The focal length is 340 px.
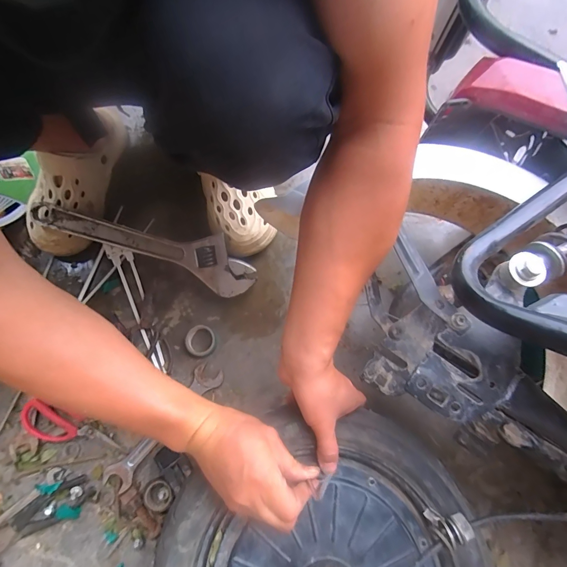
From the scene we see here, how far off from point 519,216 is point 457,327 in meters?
0.115

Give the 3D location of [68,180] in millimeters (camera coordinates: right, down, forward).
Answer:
(-346, -165, 553)

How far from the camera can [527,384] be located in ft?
0.913

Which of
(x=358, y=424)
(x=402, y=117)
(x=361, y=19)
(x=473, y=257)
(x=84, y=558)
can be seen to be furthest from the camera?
(x=84, y=558)

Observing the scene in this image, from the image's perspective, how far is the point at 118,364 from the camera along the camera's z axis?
311 millimetres

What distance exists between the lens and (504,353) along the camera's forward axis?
283 millimetres

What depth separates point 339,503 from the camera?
1.195 feet

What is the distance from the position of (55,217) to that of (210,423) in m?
0.428

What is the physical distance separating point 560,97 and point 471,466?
475 millimetres

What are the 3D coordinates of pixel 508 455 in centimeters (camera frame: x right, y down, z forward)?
(32.6, 24.9, 49.7)

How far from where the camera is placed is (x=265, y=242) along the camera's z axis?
57.0cm

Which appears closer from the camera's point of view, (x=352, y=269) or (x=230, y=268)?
(x=352, y=269)

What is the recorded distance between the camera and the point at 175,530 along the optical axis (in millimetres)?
354

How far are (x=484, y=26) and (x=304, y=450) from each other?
49.3cm

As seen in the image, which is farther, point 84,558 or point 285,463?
point 84,558

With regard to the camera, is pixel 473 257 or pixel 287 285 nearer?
pixel 473 257

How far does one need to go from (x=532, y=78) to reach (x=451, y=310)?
0.807ft

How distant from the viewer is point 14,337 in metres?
0.267

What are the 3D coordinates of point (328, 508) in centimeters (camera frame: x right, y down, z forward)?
(4.7, 23.7, 36.3)

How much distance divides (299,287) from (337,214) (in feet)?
0.263

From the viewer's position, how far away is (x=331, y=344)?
34.1 cm

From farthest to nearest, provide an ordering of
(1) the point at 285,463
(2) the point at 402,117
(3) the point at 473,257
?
1. (1) the point at 285,463
2. (3) the point at 473,257
3. (2) the point at 402,117

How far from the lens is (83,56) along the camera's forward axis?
24.4 cm
